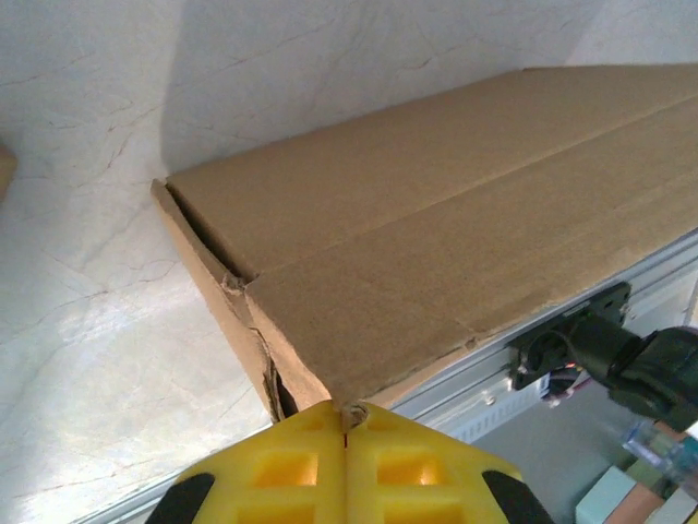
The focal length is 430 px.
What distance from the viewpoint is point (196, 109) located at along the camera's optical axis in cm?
22.9

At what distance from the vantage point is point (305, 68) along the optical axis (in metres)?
0.249

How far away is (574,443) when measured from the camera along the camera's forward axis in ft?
2.104

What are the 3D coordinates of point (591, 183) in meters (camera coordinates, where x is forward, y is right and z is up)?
(0.149, 0.087, 0.028)

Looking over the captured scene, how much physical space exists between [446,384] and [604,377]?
16.7 centimetres

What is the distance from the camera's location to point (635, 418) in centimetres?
72.0

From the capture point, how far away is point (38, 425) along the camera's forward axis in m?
0.248

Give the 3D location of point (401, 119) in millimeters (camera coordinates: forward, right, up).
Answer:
(257, 36, 86)

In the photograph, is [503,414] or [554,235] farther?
[503,414]

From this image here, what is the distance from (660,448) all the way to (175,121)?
84.1 cm

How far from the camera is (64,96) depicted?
0.654 feet

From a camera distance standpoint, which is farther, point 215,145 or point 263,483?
point 215,145

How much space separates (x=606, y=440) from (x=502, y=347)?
0.418 metres

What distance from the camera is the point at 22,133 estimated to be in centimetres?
19.7

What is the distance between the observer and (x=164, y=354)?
270 millimetres

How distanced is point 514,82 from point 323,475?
30.8 centimetres

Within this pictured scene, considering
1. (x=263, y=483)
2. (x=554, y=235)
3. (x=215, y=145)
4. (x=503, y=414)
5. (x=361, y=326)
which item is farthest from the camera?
(x=503, y=414)

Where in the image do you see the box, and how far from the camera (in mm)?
[436,240], 130 mm
